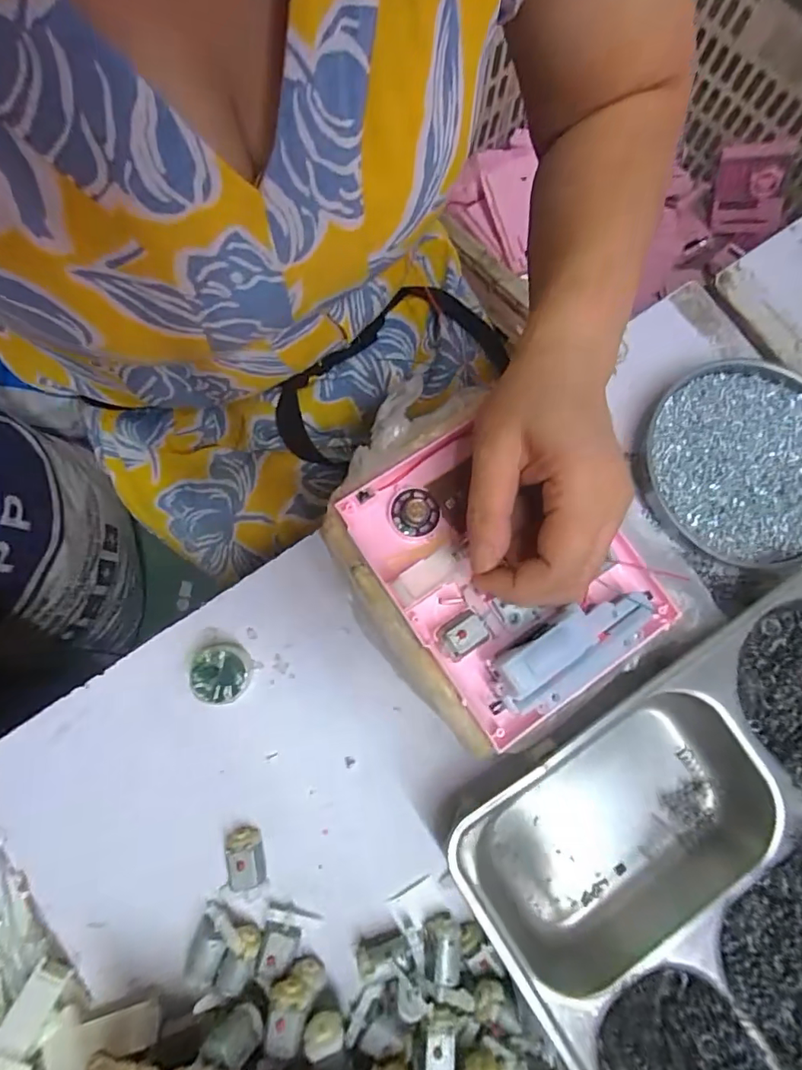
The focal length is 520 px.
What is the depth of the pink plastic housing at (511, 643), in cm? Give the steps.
Opposite edges: (426, 444), (595, 686)
Physical size ≈ 16.8 cm
Size in the image = √((595 − 426)² + (686 − 444)²) = 295 px
Distance from the camera = focal length × physical size ÷ size in the image = 520 × 16.8 ÷ 295 = 29.6 cm
